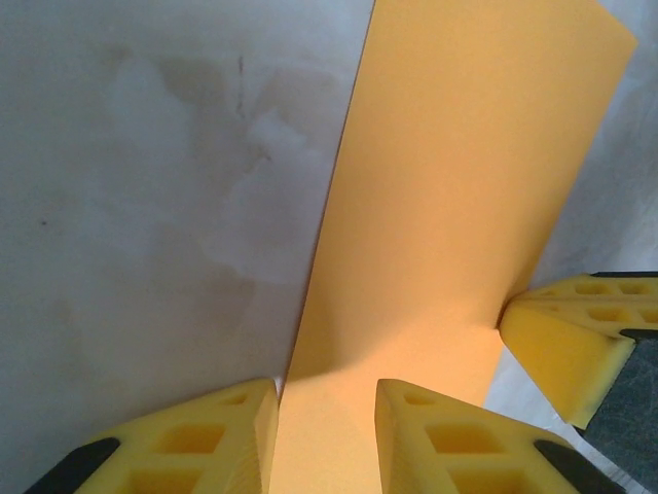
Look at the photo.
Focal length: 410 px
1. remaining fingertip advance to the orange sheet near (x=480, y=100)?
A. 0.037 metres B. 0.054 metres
A.
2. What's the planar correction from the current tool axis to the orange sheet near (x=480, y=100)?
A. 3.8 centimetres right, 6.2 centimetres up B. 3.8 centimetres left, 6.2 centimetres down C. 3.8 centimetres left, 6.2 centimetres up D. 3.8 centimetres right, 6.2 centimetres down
A.
